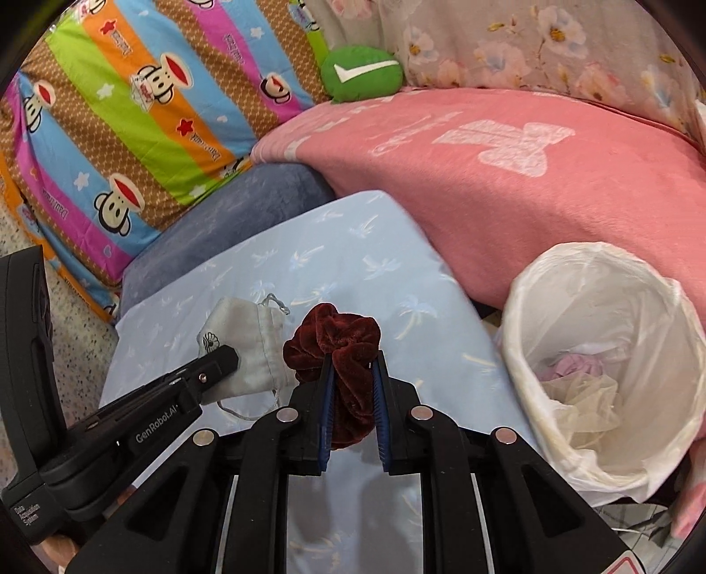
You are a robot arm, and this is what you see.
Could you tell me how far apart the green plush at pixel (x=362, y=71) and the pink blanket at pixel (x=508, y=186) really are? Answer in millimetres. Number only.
992

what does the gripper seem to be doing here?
it seems to be picking up or putting down a dark red scrunchie, maybe to move it to or from the small drawstring pouch.

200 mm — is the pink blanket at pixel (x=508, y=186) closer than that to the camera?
no

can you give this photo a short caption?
a black gripper holds something soft over a light blue cloth, with a lined bin off to the right.

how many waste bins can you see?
there's just one bin.

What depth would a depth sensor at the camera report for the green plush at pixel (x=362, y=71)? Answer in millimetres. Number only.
855

